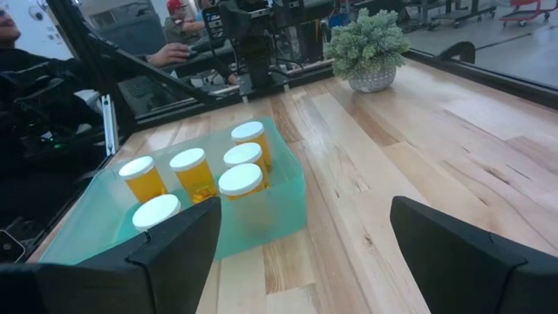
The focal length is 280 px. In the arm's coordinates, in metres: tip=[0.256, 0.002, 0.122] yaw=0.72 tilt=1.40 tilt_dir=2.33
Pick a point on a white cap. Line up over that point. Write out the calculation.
White cap: at (161, 208)
Where the gripper would land: below the image
Offset right in the image ~ -0.142 m
Offset up in the image ~ 0.120 m
Image right, in the arm's axes = (cos(yaw), sin(yaw)) = (cos(0.72), sin(0.72)) = (0.752, 0.659)
Image up, in the arm's axes = (-sin(yaw), cos(yaw)) = (-0.659, 0.752)
Move = offset right * image right + offset up * image up = -0.142 * (0.752, 0.659) + 0.120 * (-0.659, 0.752) = (-0.186, -0.003) m
New position = tip + move = (0.256, 0.002) + (-0.186, -0.003) = (0.070, -0.001) m
Distance to move = sqrt((-0.186)**2 + (-0.003)**2) = 0.186 m
Lined up before the move (within 0.02 m)? 0.186 >= 0.02, so no
